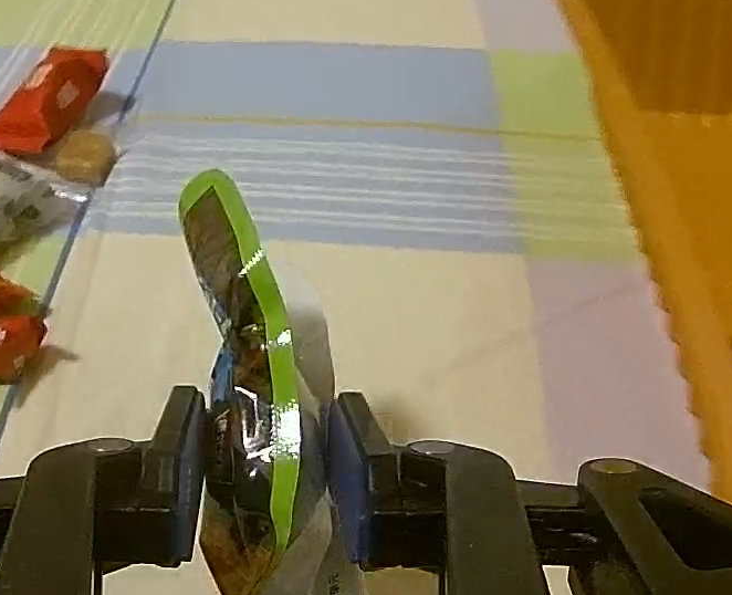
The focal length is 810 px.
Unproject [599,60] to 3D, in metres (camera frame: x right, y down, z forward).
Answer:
(0.082, -0.080, 0.271)

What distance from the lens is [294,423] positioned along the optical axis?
125 mm

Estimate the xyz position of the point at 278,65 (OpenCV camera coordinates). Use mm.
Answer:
(-41, -111, 386)

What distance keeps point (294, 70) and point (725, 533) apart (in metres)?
0.34

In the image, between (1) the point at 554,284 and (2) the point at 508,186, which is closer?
(1) the point at 554,284

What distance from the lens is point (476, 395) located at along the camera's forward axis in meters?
0.26

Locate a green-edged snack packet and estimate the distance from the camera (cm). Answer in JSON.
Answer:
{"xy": [253, 388], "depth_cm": 13.2}

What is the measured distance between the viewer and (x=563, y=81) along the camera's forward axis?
0.38 meters

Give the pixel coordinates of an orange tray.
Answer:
(635, 112)

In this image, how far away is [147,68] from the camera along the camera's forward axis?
15.26 inches

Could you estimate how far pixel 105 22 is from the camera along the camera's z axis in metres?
0.42

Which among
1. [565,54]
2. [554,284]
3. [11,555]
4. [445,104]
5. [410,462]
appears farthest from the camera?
[565,54]

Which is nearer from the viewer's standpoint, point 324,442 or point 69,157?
point 324,442

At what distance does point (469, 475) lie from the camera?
0.298 feet

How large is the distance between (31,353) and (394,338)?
11.8cm

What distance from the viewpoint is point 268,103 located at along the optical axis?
36.4cm

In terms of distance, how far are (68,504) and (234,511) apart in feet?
0.16

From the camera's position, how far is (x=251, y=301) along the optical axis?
0.448ft

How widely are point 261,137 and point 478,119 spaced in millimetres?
95
